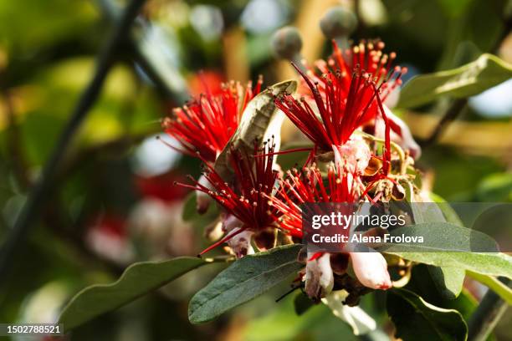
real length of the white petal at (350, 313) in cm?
I'd put the white petal at (350, 313) at 1.7cm.

